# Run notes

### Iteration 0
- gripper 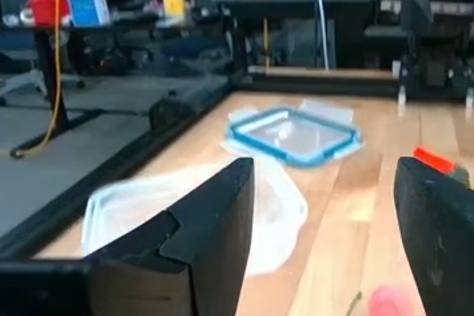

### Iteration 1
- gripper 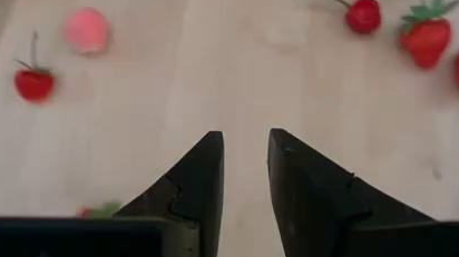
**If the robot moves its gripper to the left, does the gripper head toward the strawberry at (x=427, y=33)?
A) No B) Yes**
A

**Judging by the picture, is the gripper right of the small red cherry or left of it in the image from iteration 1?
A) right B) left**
A

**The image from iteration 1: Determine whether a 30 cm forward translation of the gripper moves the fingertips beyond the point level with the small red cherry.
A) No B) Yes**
B

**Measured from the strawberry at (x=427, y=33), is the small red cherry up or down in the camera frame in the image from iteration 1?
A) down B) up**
A

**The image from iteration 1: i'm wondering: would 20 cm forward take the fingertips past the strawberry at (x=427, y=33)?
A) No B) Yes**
B

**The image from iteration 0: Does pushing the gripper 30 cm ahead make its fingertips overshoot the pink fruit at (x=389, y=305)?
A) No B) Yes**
B

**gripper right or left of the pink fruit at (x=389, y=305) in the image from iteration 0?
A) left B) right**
A

